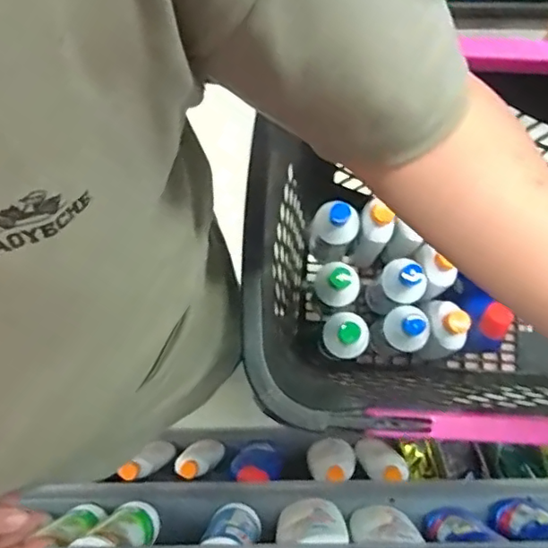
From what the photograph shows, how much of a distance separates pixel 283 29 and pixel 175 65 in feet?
0.148

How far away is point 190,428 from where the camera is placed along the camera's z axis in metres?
1.274

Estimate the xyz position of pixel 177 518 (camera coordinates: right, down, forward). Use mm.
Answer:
(-145, 371, 864)

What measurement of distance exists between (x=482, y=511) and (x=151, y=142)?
2.682ft

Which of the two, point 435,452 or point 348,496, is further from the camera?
point 435,452

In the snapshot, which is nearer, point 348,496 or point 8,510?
point 8,510

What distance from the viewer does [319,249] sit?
0.923 m

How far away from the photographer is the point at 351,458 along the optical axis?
1051mm

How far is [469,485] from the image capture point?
0.885 metres

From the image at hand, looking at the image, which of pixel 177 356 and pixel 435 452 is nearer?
pixel 177 356

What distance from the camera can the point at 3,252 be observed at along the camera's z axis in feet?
0.711

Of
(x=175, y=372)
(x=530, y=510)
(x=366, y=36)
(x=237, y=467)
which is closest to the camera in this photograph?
(x=366, y=36)

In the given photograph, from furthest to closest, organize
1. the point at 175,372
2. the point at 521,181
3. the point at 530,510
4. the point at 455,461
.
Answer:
the point at 455,461 > the point at 530,510 > the point at 175,372 > the point at 521,181

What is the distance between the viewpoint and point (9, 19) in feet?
0.528

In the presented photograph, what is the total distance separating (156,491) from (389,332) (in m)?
0.461

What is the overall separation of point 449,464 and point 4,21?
1.191 meters

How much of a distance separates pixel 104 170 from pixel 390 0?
0.494 ft

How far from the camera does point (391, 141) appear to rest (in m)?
0.311

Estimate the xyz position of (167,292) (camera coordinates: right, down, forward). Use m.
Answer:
(-0.072, 0.012, 0.385)

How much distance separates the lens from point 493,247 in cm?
34.1

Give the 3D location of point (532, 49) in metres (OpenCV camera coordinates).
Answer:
(0.254, -0.220, 0.537)

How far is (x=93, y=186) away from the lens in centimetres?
22.6
